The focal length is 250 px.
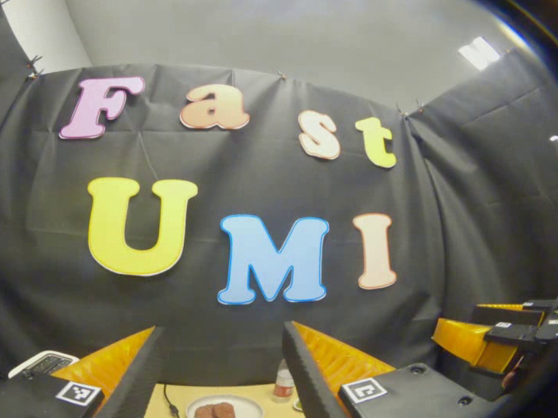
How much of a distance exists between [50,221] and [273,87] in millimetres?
986

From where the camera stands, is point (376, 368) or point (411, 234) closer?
point (376, 368)

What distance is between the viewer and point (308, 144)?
0.884 m

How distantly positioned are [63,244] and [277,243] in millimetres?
655

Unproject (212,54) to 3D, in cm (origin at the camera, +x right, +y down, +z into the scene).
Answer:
(-47.9, -154.7, 173.7)

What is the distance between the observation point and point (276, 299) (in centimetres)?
70.6

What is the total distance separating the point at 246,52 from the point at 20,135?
6.134 feet

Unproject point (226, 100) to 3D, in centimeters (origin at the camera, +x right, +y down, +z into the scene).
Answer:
(-17.5, -46.8, 84.0)

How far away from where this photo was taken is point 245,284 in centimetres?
68.2

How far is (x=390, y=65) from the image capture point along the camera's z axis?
1.760m

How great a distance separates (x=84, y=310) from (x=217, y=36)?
88.66 inches

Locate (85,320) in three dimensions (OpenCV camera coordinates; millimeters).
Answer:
(-541, 378, 492)

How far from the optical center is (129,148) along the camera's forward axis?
26.11 inches

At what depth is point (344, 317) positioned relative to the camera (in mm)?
754

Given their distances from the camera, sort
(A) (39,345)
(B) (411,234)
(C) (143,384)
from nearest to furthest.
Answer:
(C) (143,384), (A) (39,345), (B) (411,234)

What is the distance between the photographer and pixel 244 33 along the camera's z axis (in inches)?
60.94

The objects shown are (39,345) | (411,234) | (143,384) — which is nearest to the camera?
(143,384)

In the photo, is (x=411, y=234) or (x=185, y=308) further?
(x=411, y=234)

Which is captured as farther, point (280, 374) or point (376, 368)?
point (280, 374)

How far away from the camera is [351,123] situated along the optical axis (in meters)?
0.998

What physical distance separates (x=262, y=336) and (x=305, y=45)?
224.5 cm

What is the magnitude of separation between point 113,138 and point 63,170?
208 millimetres

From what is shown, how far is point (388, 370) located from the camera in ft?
0.264
